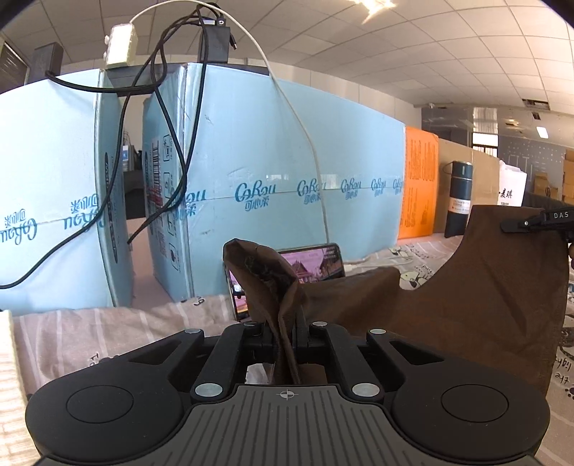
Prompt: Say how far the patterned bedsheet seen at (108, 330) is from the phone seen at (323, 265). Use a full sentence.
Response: Measured in 3D, the distance from the patterned bedsheet seen at (108, 330) to the phone seen at (323, 265) is 26.0 centimetres.

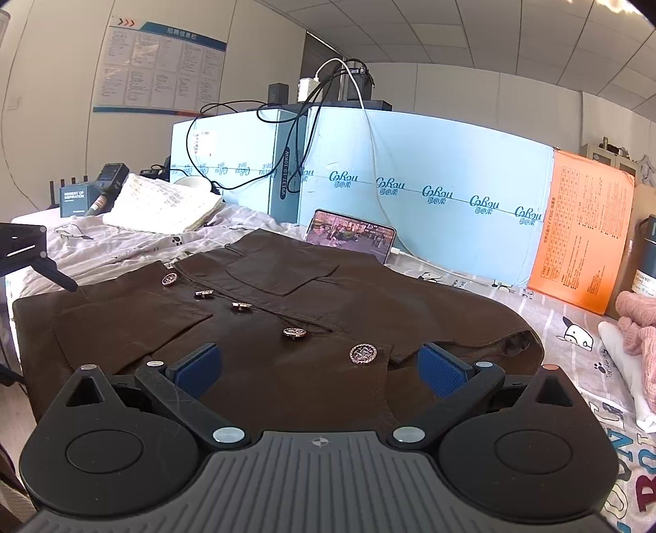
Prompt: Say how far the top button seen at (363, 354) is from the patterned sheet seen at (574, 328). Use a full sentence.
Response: Measured in 3D, the distance from the top button seen at (363, 354) to the patterned sheet seen at (574, 328) is 32.5 centimetres.

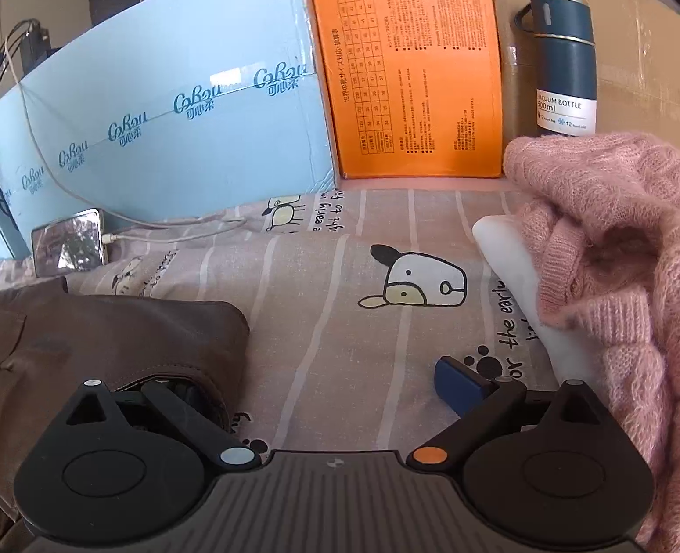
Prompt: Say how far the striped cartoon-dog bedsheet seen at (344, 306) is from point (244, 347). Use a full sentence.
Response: Measured in 3D, the distance from the striped cartoon-dog bedsheet seen at (344, 306) to point (244, 347) is 6.3 centimetres.

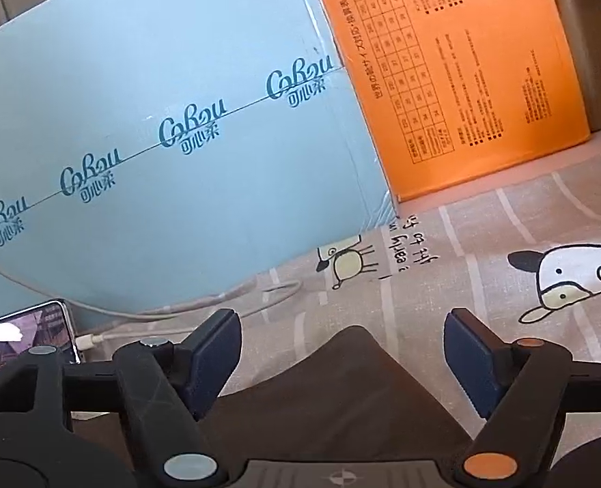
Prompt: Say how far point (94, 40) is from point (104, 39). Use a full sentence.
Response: Measured in 3D, the distance from point (94, 40) to point (104, 39) is 0.8 centimetres.

